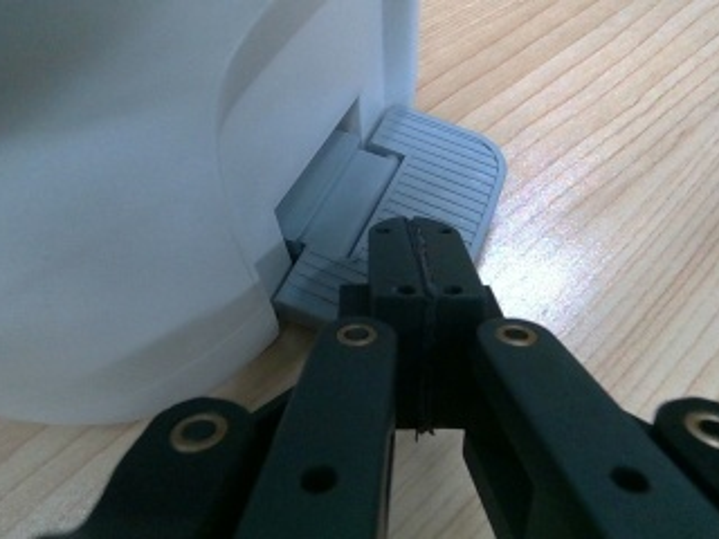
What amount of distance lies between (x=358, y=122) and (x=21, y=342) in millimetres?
88

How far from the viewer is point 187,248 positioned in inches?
2.97

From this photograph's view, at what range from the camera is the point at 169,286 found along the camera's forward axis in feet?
0.26

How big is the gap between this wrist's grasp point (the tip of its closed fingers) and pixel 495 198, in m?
0.03

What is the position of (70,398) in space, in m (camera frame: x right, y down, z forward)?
(-0.054, 0.024, 0.093)

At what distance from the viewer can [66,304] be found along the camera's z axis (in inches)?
2.71

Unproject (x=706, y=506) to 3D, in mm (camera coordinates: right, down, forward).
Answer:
(33, 22, 44)

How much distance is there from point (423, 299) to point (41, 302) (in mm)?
55

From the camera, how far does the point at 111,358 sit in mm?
84

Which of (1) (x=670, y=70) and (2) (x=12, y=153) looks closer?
(2) (x=12, y=153)

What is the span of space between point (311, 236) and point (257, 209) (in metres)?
0.03

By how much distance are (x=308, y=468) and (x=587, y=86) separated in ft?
0.53

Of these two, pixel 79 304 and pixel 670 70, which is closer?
pixel 79 304

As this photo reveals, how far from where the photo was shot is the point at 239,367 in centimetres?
11.0

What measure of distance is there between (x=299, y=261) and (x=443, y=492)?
0.06 m

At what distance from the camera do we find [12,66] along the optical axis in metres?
0.04

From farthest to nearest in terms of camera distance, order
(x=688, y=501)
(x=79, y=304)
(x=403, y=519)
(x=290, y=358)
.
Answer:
1. (x=290, y=358)
2. (x=403, y=519)
3. (x=79, y=304)
4. (x=688, y=501)

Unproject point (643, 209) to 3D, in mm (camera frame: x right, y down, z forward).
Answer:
(80, -17, 133)

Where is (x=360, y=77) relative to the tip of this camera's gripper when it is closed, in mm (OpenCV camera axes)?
(-14, -48, 6)

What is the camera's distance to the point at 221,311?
0.305 ft

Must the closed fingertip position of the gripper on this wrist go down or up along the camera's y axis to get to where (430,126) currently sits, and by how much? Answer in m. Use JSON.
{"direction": "up", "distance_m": 0.042}

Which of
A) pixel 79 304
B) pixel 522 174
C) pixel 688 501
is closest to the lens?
pixel 688 501

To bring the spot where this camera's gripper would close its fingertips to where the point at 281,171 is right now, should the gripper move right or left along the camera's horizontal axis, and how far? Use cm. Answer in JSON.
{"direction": "left", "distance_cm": 2.9}

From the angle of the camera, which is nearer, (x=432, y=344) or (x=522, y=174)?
(x=432, y=344)

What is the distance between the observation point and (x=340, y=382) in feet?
0.21

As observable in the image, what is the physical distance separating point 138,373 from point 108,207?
0.140 feet

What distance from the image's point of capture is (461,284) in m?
0.08
